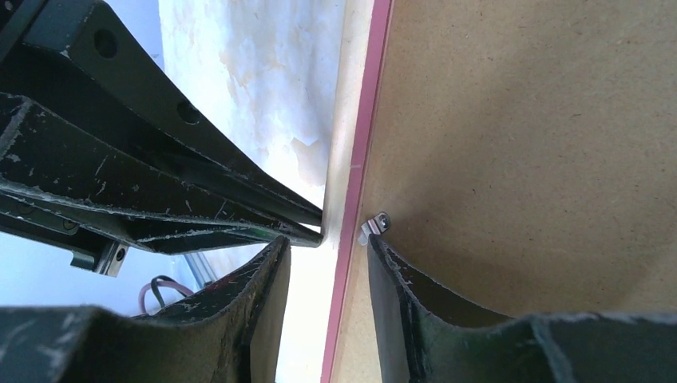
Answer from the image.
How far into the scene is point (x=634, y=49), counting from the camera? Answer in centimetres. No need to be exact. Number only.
7
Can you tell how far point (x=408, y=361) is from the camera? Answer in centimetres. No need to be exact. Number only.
7
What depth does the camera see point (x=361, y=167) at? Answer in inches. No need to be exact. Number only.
6
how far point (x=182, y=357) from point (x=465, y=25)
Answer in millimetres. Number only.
106
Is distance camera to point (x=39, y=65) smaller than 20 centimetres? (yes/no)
yes
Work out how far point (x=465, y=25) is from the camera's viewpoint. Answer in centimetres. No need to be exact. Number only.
10
